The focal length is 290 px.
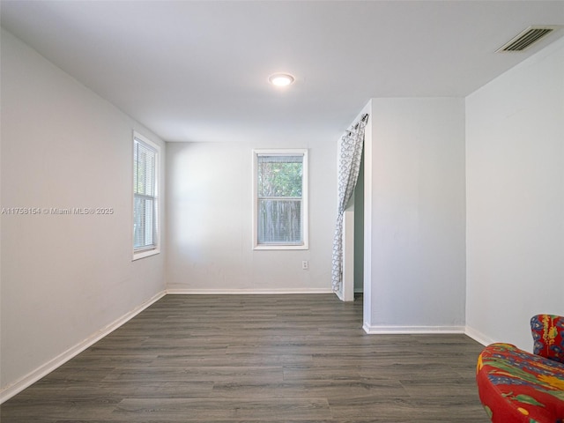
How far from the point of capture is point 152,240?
166 inches

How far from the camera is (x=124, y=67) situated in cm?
229

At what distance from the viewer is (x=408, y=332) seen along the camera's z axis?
9.65 feet

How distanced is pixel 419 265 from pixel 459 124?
4.87 ft

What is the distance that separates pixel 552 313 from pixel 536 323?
2.09ft

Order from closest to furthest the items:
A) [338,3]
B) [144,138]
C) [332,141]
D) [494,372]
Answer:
[494,372]
[338,3]
[144,138]
[332,141]

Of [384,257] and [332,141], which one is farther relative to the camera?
[332,141]

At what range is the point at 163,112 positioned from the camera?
329 cm

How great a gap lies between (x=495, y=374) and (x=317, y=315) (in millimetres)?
2308

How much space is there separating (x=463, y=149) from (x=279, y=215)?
8.62ft

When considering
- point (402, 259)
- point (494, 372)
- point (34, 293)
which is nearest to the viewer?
point (494, 372)

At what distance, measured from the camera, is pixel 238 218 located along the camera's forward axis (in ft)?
14.9

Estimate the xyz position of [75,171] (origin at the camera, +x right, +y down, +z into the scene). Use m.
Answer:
(-1.78, -0.35, 2.51)

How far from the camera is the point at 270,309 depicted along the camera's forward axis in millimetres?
3732

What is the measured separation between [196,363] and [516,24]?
3.23 meters

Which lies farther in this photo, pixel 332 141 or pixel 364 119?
pixel 332 141

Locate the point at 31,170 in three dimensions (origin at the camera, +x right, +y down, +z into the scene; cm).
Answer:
(-177, -29, 205)

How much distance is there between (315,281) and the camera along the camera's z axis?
455 cm

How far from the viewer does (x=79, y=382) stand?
2.09 m

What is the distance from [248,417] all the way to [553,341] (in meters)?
1.73

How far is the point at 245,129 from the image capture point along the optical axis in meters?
3.93

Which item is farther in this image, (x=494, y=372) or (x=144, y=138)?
(x=144, y=138)

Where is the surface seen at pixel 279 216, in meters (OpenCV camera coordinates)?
(-0.04, 0.08, 4.65)
